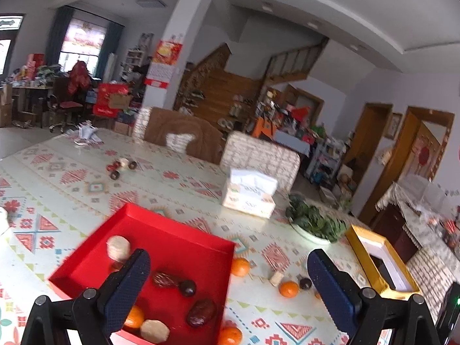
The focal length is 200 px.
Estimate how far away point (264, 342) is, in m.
0.235
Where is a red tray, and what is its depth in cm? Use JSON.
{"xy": [182, 250], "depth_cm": 35.4}
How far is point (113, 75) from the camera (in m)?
5.243
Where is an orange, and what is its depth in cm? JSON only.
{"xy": [230, 337], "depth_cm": 20.9}
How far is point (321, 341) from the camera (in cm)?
24.9
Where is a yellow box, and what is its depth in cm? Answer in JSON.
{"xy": [373, 241], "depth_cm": 64.0}
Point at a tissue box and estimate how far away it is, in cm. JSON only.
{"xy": [247, 199], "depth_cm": 53.3}
